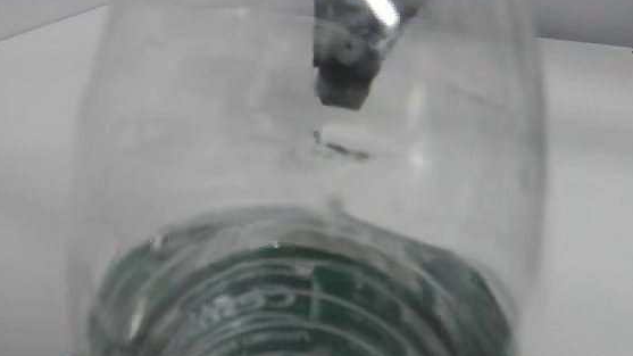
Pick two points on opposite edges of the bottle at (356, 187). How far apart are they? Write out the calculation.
Real size ≈ 25.2 cm
Edge pixels: (74, 187), (543, 187)
Size in the image = 543 − 74 = 469 px
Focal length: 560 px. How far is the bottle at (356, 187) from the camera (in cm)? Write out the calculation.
Distance = focal length × real size ÷ size in the image = 560 × 25.2 ÷ 469 = 30.1 cm
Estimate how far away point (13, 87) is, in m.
0.399
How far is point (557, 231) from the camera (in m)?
0.269
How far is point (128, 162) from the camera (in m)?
0.316
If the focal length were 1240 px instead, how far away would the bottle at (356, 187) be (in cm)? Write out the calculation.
Distance = focal length × real size ÷ size in the image = 1240 × 25.2 ÷ 469 = 66.6 cm
